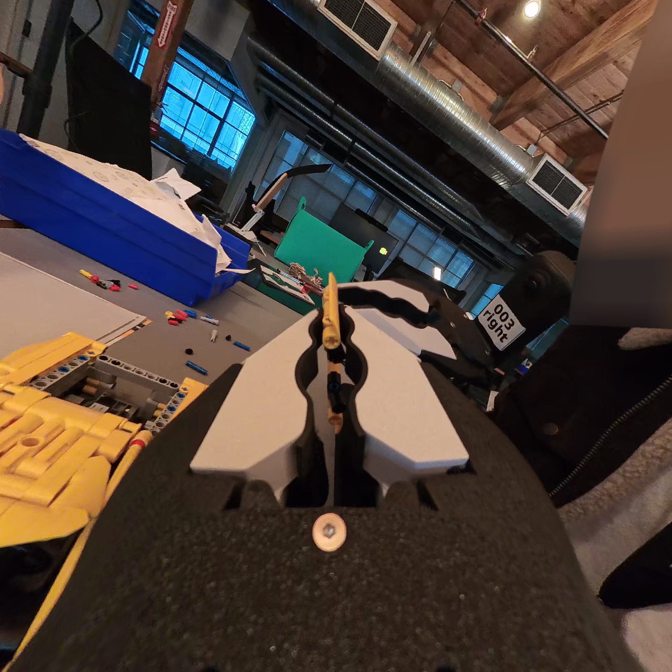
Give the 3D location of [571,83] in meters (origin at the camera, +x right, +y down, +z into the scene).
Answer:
(2.008, -2.151, 2.401)

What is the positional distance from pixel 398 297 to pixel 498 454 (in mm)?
152

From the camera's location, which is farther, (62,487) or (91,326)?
(91,326)

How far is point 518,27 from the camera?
8.545 feet

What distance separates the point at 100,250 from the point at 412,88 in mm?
3654

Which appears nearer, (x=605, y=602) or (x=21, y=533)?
(x=21, y=533)

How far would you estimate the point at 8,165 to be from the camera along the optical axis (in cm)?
35.0

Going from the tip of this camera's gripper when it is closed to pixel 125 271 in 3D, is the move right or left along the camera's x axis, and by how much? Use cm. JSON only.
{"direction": "left", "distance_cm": 30.5}

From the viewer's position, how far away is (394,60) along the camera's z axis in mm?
2770

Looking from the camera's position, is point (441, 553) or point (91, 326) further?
point (91, 326)

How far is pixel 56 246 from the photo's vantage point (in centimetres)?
37.9

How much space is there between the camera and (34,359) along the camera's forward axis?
16.3 cm

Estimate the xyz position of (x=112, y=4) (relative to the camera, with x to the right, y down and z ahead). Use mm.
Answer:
(-2933, -4352, 3700)

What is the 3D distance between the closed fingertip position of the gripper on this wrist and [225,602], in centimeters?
12.4

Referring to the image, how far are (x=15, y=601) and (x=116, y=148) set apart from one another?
149.9 centimetres

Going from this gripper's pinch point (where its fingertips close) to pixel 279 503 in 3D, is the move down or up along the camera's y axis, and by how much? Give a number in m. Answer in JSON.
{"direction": "down", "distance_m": 0.048}

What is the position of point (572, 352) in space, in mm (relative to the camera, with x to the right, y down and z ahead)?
(240, 17, 286)

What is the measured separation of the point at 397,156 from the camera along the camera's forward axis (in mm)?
4962

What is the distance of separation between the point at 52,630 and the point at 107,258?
47.9 cm

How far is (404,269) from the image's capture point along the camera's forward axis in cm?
140.4

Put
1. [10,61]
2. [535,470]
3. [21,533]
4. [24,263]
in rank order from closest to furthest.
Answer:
[21,533]
[535,470]
[24,263]
[10,61]

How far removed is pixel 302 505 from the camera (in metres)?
0.228

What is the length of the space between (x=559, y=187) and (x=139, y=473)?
14.388 feet

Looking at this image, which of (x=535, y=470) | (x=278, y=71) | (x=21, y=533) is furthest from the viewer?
(x=278, y=71)

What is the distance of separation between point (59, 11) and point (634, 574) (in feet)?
3.159

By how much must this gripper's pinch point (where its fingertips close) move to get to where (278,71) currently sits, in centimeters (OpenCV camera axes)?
(-94.7, -431.3, 445.6)

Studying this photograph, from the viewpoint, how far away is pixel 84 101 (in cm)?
92.4
